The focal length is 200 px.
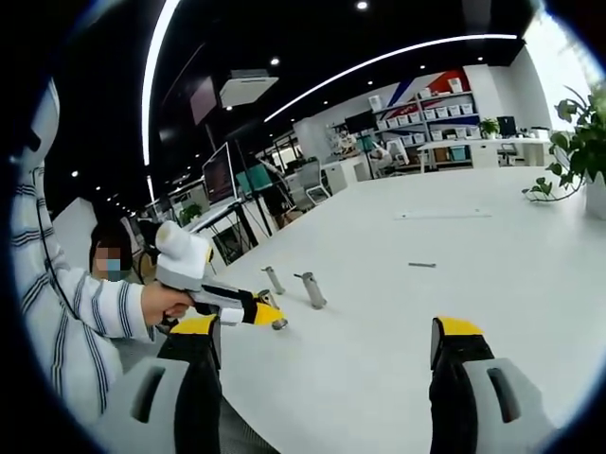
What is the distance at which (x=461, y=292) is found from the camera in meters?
0.23

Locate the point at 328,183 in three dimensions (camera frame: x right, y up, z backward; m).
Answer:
(0.226, 0.935, -3.844)

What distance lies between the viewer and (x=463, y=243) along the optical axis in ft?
1.06

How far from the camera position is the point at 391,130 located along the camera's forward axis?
454.1cm

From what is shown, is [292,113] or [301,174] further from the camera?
[292,113]

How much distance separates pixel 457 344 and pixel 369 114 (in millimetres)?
4154

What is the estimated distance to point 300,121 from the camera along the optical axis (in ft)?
19.14

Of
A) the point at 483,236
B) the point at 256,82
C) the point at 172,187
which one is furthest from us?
the point at 172,187

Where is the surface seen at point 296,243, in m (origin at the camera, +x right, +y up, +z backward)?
(-0.062, -0.037, -0.628)

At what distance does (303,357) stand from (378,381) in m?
0.11

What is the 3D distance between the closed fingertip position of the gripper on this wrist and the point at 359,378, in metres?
0.13

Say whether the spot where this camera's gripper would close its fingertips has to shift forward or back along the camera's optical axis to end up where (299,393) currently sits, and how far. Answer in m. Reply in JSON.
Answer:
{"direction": "forward", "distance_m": 0.054}

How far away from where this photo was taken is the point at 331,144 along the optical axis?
5.75 meters

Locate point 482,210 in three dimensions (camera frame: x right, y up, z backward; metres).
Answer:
(0.441, 0.057, -0.398)

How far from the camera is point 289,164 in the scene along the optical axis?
19.358 ft

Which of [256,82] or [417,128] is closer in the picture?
[256,82]

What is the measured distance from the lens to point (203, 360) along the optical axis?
0.292 feet

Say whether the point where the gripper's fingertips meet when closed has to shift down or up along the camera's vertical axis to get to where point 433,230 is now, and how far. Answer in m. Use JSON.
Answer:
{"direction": "up", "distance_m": 0.065}

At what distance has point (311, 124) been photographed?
228.34 inches

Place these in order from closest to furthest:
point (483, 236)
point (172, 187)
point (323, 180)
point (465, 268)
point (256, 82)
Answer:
1. point (465, 268)
2. point (483, 236)
3. point (256, 82)
4. point (323, 180)
5. point (172, 187)

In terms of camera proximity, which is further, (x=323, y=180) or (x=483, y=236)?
(x=323, y=180)

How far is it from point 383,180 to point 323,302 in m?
0.95

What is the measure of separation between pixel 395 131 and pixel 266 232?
4.30m

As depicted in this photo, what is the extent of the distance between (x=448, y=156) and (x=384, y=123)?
188.3cm

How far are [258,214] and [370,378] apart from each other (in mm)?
2243

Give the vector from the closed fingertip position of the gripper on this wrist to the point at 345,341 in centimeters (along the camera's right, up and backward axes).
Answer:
(3.4, -8.6, -11.4)

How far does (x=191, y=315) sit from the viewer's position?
0.40 meters
